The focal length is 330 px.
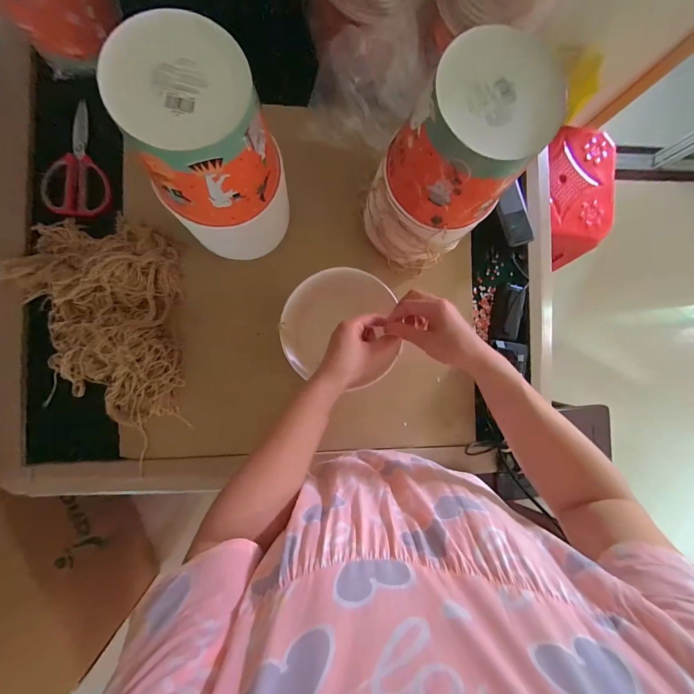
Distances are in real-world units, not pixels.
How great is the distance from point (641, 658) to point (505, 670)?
0.287ft

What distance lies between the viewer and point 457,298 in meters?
0.601

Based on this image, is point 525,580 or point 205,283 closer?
point 525,580

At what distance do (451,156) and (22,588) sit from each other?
138.6cm

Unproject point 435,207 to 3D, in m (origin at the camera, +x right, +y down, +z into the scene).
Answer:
(0.106, -0.168, 0.397)

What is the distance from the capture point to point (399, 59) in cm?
51.2

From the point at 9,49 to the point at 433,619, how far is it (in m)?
1.074

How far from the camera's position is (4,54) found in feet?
2.003

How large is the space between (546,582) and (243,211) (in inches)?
18.12

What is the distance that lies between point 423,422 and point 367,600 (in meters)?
0.396

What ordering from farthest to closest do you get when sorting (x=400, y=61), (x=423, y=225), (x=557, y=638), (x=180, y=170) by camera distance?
(x=400, y=61) → (x=423, y=225) → (x=180, y=170) → (x=557, y=638)

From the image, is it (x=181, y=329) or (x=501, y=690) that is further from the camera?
(x=181, y=329)

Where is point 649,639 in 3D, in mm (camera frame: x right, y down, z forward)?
(187, 181, 204)

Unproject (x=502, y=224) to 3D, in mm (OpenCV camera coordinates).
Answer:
(276, -217, 587)

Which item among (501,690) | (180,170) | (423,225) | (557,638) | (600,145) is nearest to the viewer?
(501,690)

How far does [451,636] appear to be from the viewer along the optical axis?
203 mm

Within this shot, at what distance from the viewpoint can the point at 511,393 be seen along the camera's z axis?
1.198 ft

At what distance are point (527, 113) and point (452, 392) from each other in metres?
0.399

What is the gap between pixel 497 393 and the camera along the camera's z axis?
376 millimetres

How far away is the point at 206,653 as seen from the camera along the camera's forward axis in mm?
202

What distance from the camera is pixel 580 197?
826 mm

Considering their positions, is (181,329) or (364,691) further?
(181,329)

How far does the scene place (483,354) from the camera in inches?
14.13
